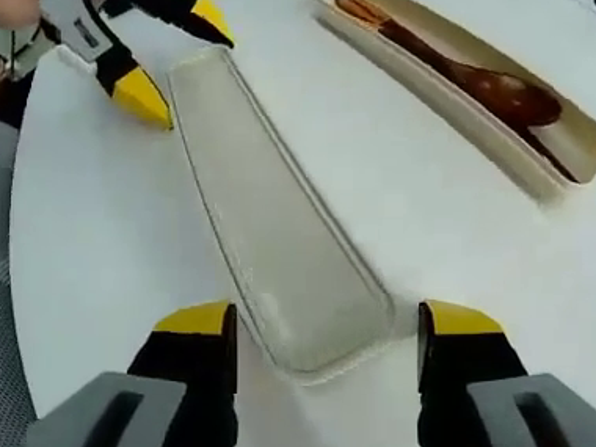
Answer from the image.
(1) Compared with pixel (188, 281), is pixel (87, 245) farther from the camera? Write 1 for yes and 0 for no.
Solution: 1
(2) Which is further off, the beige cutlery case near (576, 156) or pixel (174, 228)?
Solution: Pixel (174, 228).
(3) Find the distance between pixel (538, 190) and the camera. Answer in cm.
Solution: 12.9 cm.
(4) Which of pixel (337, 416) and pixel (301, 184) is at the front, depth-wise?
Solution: Pixel (337, 416).
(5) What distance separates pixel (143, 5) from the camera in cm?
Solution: 19.1 cm.
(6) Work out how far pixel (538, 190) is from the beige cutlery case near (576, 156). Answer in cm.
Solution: 2.6 cm.
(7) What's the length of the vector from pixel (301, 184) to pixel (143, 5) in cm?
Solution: 18.7 cm.
